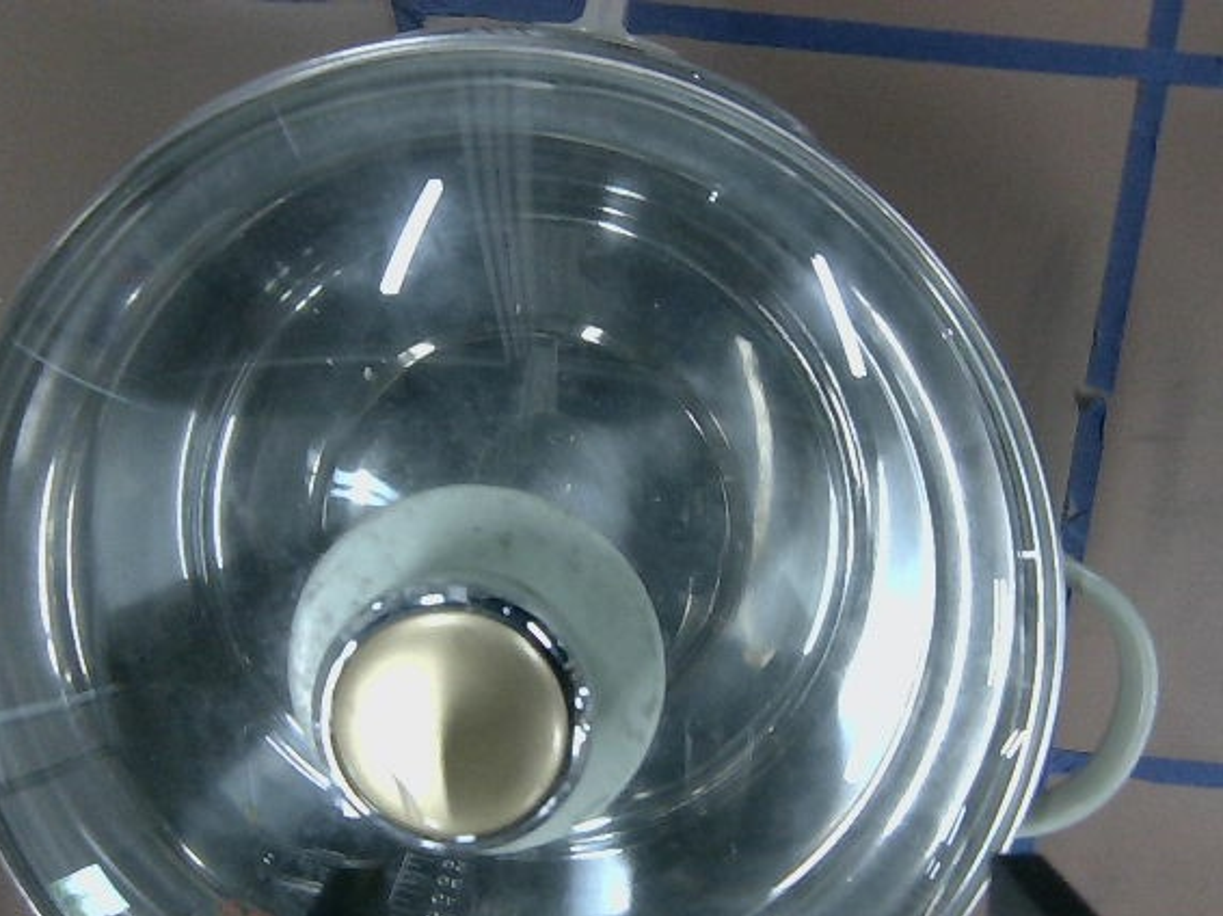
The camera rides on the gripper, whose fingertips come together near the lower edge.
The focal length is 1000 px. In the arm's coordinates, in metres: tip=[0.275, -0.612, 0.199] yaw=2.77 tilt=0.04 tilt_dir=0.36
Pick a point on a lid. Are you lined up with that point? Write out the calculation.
Lid: pixel (523, 279)
Where the gripper would land: (658, 618)
Error right in the image ≈ -0.038 m
Error up in the image ≈ 0.112 m
Image right, in the arm's axes = (cos(yaw), sin(yaw)) = (cos(2.77), sin(2.77)) = (-0.932, 0.363)
Image up, in the arm's axes = (-sin(yaw), cos(yaw)) = (-0.363, -0.932)
Move = error right * image right + error up * image up = -0.038 * (-0.932, 0.363) + 0.112 * (-0.363, -0.932) = (-0.005, -0.118) m
Goal = tip + move = (0.275, -0.612) + (-0.005, -0.118) = (0.270, -0.730) m
Distance to move = sqrt((-0.005)^2 + (-0.118)^2) = 0.118 m
Lined up (within 0.02 m)? 0.118 >= 0.02, so no
